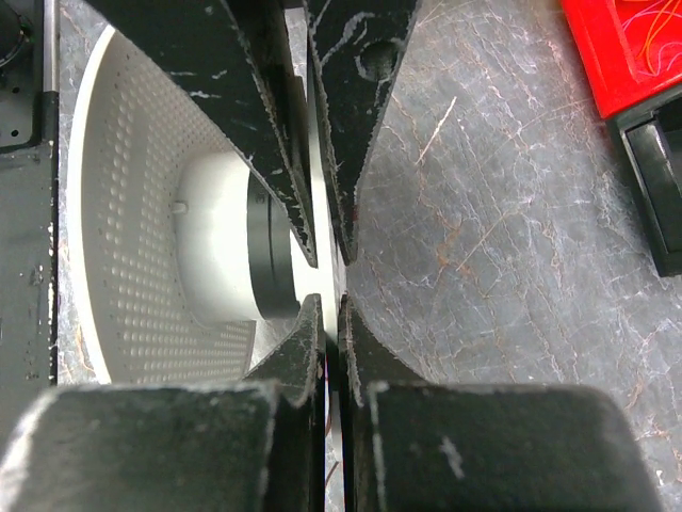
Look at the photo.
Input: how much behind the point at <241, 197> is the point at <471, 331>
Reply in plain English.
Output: Looks like 0.136 m.
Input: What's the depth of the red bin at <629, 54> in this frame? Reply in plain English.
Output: 0.291 m from the camera.
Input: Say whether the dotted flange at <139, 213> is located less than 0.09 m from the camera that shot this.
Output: No.
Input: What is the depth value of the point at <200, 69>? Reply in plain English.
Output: That's 0.071 m.
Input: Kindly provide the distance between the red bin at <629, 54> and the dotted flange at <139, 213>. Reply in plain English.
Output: roughly 0.337 m
